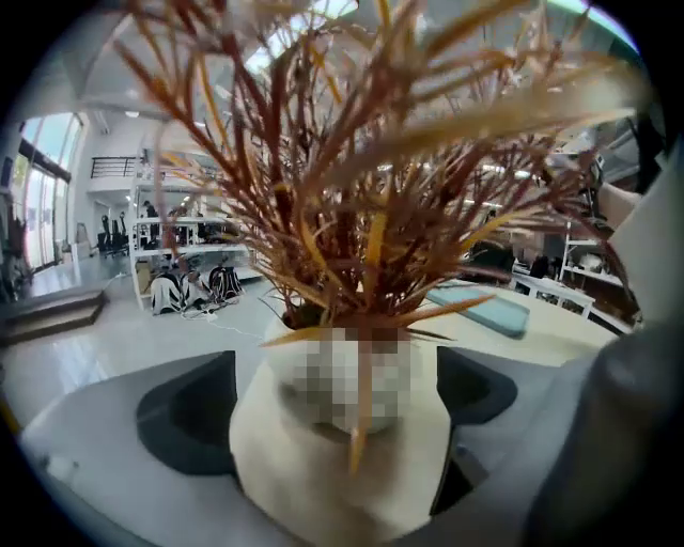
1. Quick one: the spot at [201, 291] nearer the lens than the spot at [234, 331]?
no
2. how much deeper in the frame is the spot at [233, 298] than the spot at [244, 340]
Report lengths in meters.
0.68
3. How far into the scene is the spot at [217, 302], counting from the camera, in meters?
1.64
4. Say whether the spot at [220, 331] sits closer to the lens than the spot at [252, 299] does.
yes
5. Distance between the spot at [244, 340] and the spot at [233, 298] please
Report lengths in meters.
0.92
